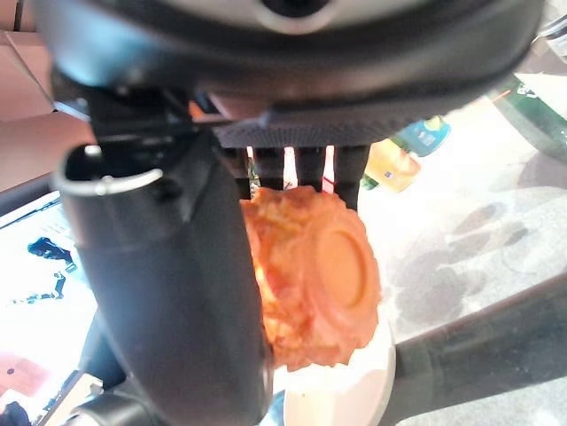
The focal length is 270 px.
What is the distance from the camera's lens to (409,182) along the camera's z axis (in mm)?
412

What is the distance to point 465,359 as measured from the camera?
9.43 inches

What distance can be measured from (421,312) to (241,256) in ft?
1.029

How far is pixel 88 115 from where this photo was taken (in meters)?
0.051

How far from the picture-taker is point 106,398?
19.0cm

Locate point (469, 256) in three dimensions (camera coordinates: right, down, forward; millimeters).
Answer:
(210, 40, 298)

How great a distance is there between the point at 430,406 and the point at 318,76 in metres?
0.297

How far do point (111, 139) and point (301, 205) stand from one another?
2.86 inches

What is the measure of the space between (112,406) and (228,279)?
0.197 m

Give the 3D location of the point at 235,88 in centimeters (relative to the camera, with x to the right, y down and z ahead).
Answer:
(-0.8, -2.4, 4.8)

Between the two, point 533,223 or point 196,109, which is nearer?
point 196,109

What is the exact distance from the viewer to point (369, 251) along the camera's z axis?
0.387 feet

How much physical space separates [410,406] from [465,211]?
0.225 metres

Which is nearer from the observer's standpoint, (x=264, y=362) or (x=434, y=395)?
(x=264, y=362)

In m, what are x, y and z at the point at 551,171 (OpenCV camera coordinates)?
(0.275, -0.049, 0.269)

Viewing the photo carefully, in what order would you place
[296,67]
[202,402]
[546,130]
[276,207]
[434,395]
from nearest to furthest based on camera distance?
[296,67] < [202,402] < [276,207] < [434,395] < [546,130]

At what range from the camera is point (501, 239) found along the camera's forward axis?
277 mm

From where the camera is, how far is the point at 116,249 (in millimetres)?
50

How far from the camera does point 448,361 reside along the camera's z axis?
0.817ft

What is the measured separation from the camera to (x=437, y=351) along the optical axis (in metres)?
0.258

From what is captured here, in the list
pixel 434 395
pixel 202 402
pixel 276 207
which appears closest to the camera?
pixel 202 402

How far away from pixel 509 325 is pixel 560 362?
0.043 m

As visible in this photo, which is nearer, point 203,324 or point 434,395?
point 203,324
